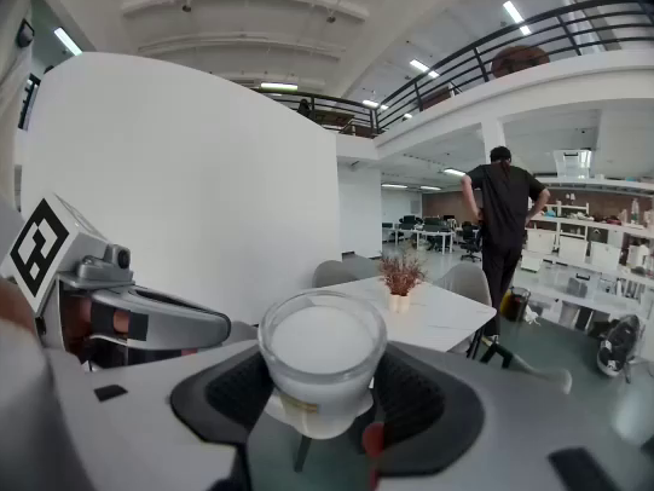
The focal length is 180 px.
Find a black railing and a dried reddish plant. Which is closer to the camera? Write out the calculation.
Black railing: pixel (342, 115), depth ≈ 349.3 cm
Dried reddish plant: pixel (401, 270), depth ≈ 67.8 cm
Comparison: 67.8 < 349.3
Answer: dried reddish plant
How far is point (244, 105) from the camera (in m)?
1.312
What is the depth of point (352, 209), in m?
4.981
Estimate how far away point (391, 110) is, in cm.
337.9
